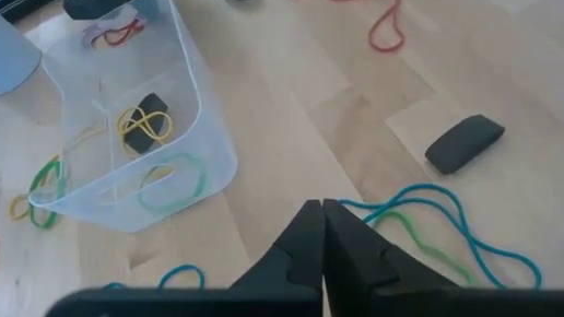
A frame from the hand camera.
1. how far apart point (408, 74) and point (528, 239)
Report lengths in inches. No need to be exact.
6 inches
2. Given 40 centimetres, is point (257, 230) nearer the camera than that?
yes
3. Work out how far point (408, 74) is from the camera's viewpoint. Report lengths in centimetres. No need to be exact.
30 centimetres
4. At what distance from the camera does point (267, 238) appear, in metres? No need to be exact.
0.26 metres
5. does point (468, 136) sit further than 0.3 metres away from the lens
no
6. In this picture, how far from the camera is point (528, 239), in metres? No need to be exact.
0.21 metres
